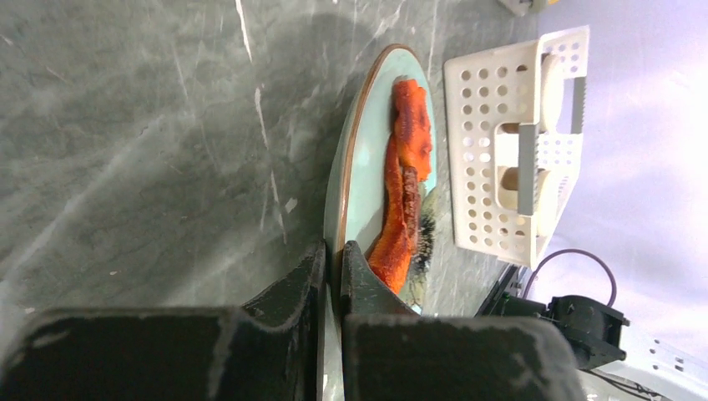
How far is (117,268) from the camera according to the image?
0.133 metres

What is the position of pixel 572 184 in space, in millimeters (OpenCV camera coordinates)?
(311, -26, 508)

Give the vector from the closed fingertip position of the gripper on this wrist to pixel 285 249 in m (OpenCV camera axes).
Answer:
(-0.031, 0.008, 0.050)

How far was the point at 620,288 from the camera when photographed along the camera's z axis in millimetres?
707

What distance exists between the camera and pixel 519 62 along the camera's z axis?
275 mm

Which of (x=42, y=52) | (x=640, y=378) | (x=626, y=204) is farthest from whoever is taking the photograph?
(x=626, y=204)

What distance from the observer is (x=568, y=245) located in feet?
2.422

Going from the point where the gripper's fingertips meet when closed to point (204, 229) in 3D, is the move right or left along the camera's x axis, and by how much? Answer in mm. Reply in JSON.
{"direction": "left", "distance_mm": 60}

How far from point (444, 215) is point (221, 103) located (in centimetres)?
26.1

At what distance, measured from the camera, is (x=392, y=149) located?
0.714 feet

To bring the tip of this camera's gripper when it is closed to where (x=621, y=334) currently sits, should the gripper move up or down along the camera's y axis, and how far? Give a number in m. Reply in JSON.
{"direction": "down", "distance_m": 0.149}

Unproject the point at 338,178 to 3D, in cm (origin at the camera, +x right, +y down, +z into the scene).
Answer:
(-0.5, -0.9, 13.5)

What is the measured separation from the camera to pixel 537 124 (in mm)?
283

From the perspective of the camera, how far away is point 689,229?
2.008ft

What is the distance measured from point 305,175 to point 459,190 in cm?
20.5

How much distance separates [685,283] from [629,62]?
407mm

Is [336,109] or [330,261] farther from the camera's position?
[336,109]

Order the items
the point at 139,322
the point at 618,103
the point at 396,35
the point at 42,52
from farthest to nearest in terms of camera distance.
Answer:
the point at 618,103, the point at 396,35, the point at 42,52, the point at 139,322

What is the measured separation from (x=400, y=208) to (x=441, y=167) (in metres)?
0.150

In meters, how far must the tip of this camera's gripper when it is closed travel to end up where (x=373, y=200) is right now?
0.061

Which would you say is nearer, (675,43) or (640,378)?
(640,378)

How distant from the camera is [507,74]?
0.287m

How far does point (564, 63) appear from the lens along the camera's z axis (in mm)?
490

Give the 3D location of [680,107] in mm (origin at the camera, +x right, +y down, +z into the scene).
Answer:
(521, -152, 567)

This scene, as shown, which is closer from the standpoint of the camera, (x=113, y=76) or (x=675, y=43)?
(x=113, y=76)

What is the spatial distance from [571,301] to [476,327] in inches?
21.47

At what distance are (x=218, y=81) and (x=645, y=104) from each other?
70.3cm
